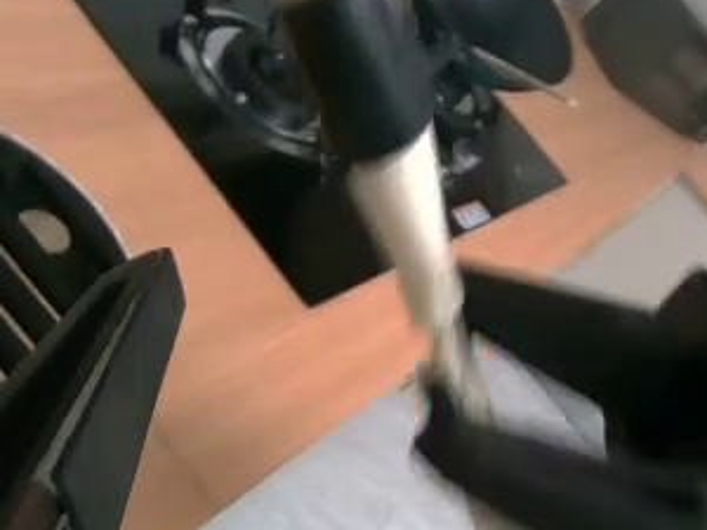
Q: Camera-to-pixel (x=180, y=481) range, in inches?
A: 18.0 inches
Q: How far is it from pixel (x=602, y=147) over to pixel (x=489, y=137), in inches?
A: 16.5 inches
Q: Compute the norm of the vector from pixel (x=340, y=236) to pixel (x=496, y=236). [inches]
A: 12.0 inches
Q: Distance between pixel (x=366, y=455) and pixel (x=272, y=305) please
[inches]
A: 47.2 inches
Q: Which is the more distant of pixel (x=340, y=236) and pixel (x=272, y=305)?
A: pixel (x=340, y=236)
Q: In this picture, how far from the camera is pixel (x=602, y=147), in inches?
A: 57.4 inches
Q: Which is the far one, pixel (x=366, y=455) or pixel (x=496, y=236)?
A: pixel (x=366, y=455)
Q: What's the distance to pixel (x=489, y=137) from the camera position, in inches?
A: 45.1 inches
